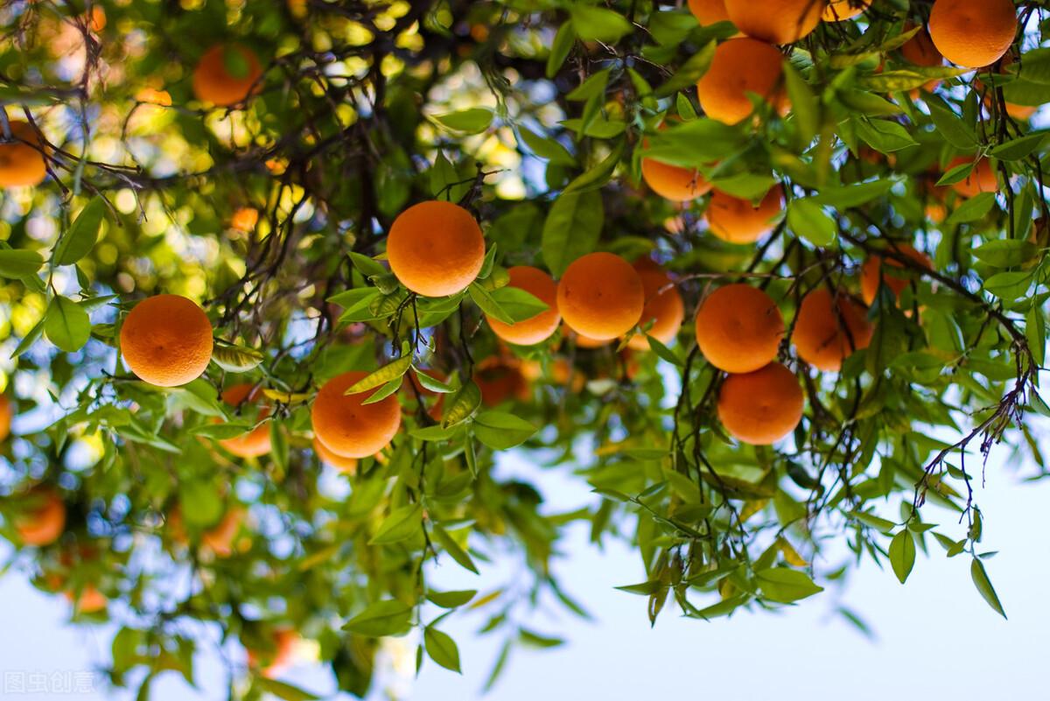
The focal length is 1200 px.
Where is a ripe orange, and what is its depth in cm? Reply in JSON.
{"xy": [436, 248], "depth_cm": 82.0}
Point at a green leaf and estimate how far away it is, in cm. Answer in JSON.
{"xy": [571, 229], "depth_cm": 99.2}
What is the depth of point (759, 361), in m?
0.97
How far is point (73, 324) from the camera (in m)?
0.86
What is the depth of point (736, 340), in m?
0.96
